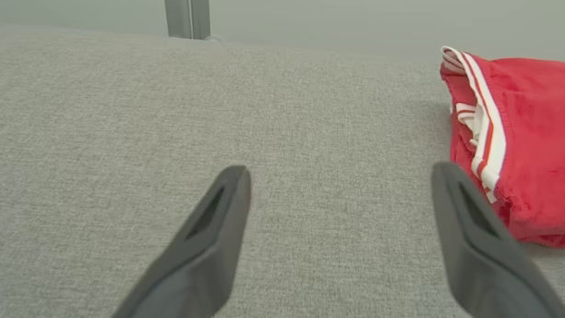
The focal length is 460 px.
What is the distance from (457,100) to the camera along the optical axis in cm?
32.9

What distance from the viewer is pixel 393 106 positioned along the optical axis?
1.234ft

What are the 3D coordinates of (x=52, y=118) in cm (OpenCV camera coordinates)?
(-16.0, -2.8, 33.0)

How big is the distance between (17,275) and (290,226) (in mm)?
134

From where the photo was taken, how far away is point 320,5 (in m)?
0.775

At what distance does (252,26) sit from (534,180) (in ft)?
2.114

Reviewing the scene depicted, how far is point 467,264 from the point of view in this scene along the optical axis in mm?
82

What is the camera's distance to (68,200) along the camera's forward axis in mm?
267

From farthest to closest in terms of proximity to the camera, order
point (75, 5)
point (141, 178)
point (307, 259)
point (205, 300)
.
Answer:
point (75, 5)
point (141, 178)
point (307, 259)
point (205, 300)

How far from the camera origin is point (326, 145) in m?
0.321

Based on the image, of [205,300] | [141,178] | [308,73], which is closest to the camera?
[205,300]

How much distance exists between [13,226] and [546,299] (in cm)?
25.7

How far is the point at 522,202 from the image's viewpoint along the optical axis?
233mm

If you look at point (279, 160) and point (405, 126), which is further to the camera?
point (405, 126)

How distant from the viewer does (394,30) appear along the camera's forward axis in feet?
2.581

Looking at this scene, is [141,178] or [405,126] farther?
[405,126]

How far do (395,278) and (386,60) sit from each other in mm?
303

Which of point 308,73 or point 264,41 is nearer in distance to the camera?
point 308,73

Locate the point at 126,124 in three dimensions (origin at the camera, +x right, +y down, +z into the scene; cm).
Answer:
(-10.9, -2.4, 32.7)

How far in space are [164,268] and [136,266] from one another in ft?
0.540

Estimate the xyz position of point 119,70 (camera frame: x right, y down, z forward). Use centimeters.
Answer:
(-13.8, -7.5, 39.7)

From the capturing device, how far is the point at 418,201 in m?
0.280

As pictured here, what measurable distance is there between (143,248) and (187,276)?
173 mm
